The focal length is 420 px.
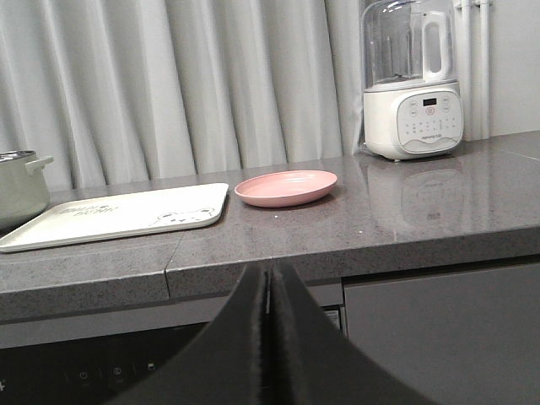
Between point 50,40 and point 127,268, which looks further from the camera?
point 50,40

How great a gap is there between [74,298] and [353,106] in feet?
2.800

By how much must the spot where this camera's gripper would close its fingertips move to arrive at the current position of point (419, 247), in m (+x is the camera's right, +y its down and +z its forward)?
(0.193, 0.044, 0.421)

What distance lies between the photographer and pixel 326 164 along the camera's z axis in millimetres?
1078

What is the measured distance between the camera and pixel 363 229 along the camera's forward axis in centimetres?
59.8

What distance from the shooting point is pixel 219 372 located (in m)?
0.066

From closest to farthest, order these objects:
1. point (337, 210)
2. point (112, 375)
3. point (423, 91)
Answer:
1. point (112, 375)
2. point (337, 210)
3. point (423, 91)

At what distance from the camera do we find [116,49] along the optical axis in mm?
1088

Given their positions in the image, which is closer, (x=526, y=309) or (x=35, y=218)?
(x=526, y=309)

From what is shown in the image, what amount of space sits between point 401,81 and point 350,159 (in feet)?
0.749

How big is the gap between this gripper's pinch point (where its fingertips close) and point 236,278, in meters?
0.440

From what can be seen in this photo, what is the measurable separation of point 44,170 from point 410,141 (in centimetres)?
96.5

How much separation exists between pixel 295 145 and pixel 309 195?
1.545 ft

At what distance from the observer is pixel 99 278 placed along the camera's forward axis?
21.54 inches

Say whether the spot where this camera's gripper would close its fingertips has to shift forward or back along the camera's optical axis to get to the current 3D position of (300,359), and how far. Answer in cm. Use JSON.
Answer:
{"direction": "back", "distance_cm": 4.9}

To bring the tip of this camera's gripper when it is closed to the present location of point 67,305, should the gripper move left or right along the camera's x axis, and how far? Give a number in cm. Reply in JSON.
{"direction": "left", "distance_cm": 26.3}

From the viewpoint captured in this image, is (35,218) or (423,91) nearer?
(35,218)

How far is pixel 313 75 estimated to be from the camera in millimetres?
1115

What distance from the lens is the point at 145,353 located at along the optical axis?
58.9 cm

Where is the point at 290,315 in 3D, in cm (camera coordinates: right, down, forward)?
(0.4, 2.6, 8.8)

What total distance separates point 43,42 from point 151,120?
33.6 cm

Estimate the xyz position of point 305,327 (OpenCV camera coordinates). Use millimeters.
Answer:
(7, 27, 83)

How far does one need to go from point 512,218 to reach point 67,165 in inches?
42.57

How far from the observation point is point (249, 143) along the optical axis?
1.175 metres

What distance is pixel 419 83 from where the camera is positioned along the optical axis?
37.40 inches

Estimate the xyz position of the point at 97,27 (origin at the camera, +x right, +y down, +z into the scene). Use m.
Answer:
(-0.440, -0.417, 1.076)

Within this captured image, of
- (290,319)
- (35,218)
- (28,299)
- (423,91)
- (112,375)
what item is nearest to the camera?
(290,319)
